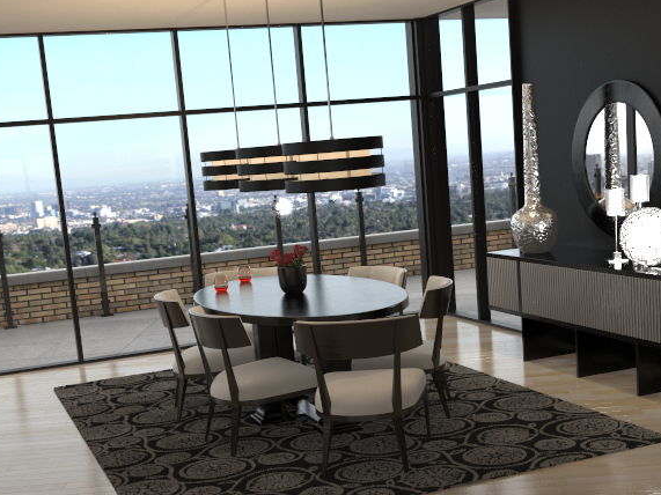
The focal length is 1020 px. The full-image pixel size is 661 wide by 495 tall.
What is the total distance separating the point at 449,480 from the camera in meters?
4.85

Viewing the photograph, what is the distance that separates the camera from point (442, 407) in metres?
6.19

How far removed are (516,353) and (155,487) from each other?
3476 mm

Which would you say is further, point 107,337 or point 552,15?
point 107,337

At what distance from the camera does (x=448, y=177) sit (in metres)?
9.43

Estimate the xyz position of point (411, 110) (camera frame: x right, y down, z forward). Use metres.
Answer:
(0.75, -1.27, 9.63)

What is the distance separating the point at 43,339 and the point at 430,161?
12.6 ft

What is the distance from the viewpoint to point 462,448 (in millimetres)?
5343

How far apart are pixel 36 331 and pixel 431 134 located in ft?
13.0

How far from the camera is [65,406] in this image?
23.2ft

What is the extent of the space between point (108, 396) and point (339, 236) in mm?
2998

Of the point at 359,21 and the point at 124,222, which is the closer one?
the point at 124,222

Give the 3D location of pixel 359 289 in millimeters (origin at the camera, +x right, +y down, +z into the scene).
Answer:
(177, 260, 6258)

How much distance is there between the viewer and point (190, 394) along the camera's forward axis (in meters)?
7.10

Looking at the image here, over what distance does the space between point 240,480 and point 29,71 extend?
4670 millimetres

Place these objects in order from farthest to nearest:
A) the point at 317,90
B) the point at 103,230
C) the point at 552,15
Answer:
the point at 317,90 → the point at 103,230 → the point at 552,15

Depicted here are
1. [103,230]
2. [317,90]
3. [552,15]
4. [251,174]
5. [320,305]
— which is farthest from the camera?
[317,90]

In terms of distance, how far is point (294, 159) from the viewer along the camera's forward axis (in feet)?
20.2

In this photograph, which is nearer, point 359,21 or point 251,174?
point 251,174

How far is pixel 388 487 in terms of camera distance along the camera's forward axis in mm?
4814

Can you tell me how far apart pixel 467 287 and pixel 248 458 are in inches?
168

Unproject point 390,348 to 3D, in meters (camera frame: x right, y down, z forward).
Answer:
(0.29, 0.49, 4.96)

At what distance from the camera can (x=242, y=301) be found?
6168 mm
